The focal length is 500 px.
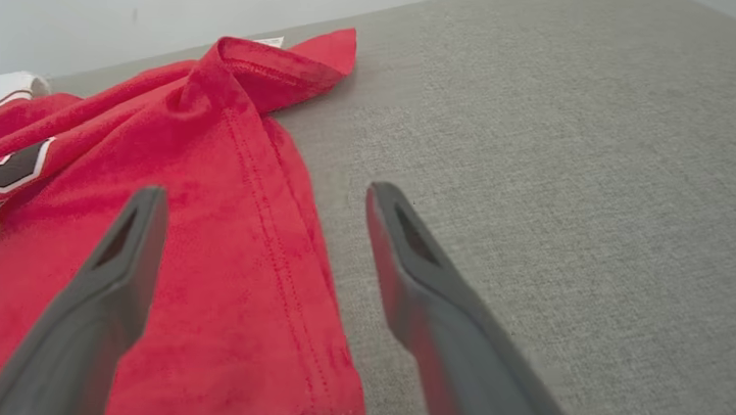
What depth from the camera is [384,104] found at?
0.28 metres

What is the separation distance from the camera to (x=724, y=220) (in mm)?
210

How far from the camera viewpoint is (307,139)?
0.864 ft

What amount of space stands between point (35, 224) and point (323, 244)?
0.14m

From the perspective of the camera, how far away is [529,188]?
0.23m

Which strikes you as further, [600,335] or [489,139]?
[489,139]

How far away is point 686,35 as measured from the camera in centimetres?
33.9

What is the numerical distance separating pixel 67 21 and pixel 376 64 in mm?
429

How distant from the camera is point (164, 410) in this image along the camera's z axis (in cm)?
15.7

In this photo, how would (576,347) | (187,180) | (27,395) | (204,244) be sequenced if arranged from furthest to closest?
(187,180), (204,244), (576,347), (27,395)

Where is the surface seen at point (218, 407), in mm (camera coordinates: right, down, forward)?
(-48, 65, 157)

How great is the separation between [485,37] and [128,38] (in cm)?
42.9

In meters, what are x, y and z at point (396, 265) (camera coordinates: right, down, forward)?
(0.005, 0.010, 0.090)

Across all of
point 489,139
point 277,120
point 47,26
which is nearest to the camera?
point 489,139

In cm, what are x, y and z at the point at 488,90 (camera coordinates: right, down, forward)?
(6.7, -6.6, 29.0)

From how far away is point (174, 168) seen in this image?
0.24m

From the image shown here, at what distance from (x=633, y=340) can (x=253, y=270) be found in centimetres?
13.2

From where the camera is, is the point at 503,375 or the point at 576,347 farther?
the point at 576,347

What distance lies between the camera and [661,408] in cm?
15.9

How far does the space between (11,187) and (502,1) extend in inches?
14.84

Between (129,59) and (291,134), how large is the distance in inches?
16.44

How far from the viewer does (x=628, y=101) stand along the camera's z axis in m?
0.27
